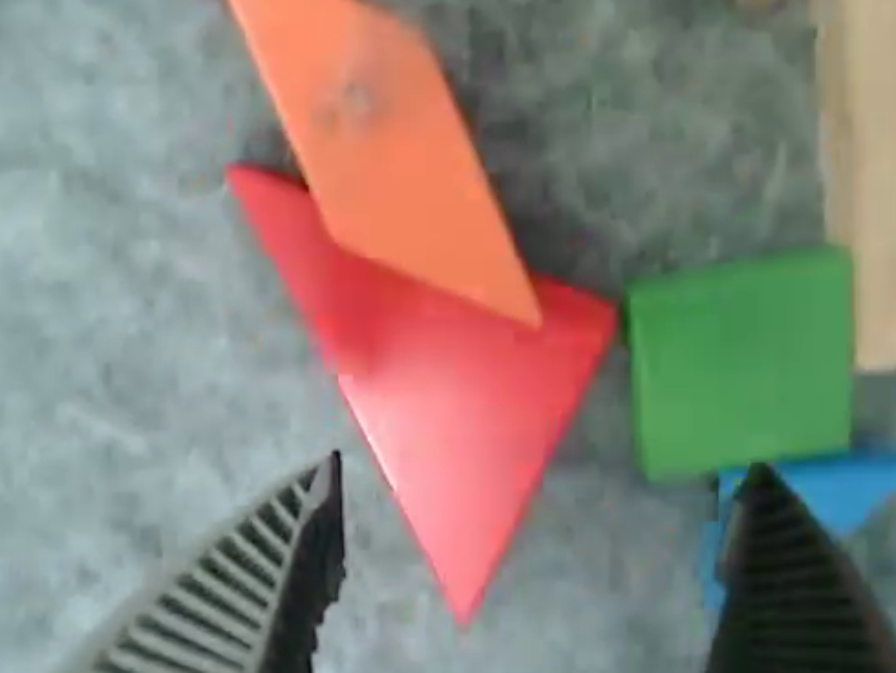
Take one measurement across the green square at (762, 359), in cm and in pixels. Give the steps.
Real size ~ 3.7 cm
Opposite edges: (631, 379), (853, 346)
Size in pixels = sqrt((853 - 631)**2 + (379 - 346)**2) = 224 px
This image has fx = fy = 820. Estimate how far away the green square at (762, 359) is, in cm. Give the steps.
Depth = focal length * real size / size in pixels = 820 * 3.7 / 224 = 13.5 cm
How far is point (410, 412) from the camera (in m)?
0.140
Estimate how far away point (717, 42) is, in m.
0.130
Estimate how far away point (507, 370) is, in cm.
13.7
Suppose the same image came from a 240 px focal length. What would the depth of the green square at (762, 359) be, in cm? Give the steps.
Depth = focal length * real size / size in pixels = 240 * 3.7 / 224 = 4.0 cm
